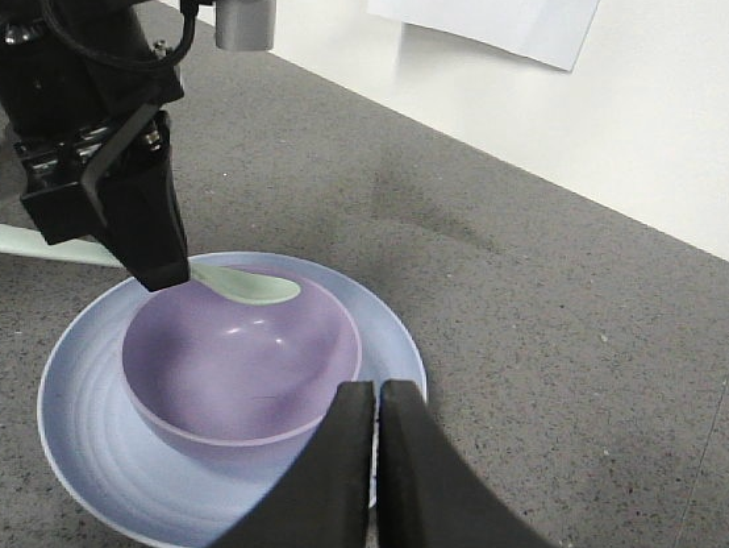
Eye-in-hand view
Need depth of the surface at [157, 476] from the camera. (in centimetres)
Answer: Around 36.2 centimeters
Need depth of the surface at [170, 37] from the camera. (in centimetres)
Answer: Around 80.6 centimeters
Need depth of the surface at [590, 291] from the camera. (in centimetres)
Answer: Around 54.5 centimeters
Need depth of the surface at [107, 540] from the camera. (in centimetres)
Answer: Around 34.0 centimeters
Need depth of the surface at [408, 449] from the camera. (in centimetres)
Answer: Around 9.1 centimeters
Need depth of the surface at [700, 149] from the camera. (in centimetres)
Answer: Around 57.3 centimeters
